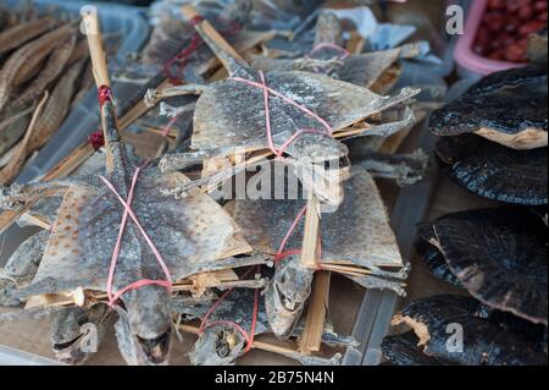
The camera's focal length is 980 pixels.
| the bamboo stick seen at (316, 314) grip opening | 1.0 cm. |
